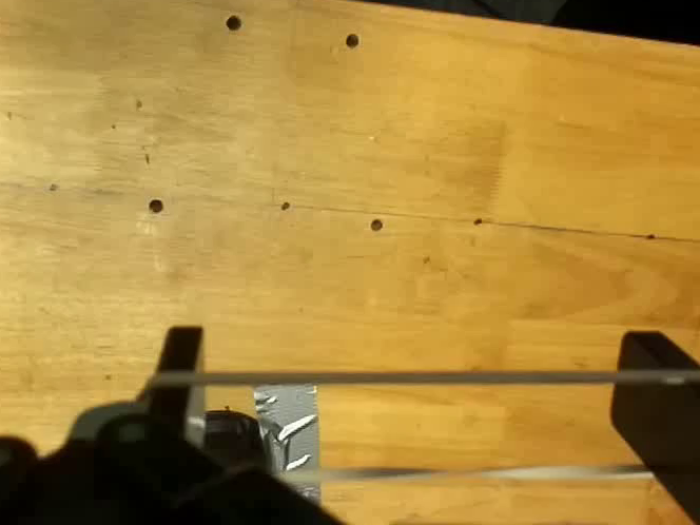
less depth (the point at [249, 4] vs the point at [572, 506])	point at [249, 4]
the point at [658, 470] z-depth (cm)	15.1
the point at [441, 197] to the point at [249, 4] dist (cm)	19.3
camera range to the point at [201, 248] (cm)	54.0
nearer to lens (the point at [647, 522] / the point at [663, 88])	point at [663, 88]
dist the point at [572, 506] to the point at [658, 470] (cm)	59.3
